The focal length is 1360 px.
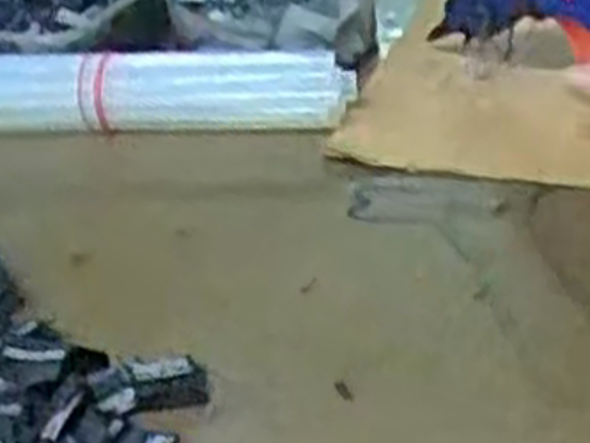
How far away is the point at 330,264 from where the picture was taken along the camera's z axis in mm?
525

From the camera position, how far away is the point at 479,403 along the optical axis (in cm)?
45.9

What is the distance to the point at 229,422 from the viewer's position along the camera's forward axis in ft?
1.509

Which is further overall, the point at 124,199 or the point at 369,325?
the point at 124,199

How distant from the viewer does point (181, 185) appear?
0.599 metres

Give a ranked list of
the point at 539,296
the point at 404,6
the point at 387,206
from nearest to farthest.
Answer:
the point at 539,296 < the point at 387,206 < the point at 404,6

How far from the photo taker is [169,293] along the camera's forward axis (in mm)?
522

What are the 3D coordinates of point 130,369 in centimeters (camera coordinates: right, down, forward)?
(-5.6, 5.1, 47.6)

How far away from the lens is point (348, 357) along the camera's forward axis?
476 millimetres

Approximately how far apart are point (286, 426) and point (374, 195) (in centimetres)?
13.2

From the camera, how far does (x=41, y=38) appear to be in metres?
0.646

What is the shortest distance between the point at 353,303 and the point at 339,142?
0.114 meters

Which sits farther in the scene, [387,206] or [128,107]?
[128,107]

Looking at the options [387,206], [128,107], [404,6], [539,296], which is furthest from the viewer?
[404,6]

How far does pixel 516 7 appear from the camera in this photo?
0.593m

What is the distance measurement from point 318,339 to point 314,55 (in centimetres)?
17.2

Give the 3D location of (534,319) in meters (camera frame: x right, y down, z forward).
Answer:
(0.085, 0.035, 0.477)

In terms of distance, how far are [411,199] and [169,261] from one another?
10.0cm

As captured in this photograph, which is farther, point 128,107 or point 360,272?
point 128,107

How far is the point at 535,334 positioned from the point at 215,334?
0.115 meters

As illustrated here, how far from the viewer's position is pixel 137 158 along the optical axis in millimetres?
626

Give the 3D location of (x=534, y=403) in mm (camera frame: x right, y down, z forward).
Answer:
(80, 61, 453)

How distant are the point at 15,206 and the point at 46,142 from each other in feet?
0.182
